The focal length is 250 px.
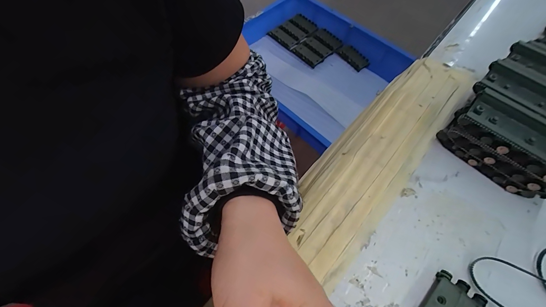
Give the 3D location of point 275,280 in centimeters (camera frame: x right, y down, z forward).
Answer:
(0.1, 6.6, 13.1)

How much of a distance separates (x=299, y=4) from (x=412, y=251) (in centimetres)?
76.5

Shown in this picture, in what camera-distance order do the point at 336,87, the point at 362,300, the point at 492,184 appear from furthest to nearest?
1. the point at 336,87
2. the point at 492,184
3. the point at 362,300

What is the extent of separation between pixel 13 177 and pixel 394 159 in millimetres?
368

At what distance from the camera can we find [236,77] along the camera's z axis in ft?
0.896

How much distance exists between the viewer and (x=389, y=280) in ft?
0.658

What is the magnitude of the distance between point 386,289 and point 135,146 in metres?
0.281

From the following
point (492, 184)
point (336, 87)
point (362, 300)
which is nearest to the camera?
point (362, 300)

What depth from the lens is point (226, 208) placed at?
16.4cm

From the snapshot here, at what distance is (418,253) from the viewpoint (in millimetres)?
210

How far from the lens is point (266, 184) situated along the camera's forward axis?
0.160 m

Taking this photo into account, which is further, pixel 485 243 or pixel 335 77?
pixel 335 77

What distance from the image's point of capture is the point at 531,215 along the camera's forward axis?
0.740 ft

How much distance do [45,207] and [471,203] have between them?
41.0cm

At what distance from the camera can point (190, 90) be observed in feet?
0.875

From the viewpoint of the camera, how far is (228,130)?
7.98 inches

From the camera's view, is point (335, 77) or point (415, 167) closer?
point (415, 167)

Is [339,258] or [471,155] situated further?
[471,155]

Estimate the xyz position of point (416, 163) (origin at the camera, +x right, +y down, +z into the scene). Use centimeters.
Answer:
(14.0, 1.0, 24.7)

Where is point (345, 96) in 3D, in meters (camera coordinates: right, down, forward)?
(0.185, -0.145, 0.648)

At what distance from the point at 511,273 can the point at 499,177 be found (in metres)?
0.083

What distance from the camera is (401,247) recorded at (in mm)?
212

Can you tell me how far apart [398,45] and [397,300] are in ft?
2.064
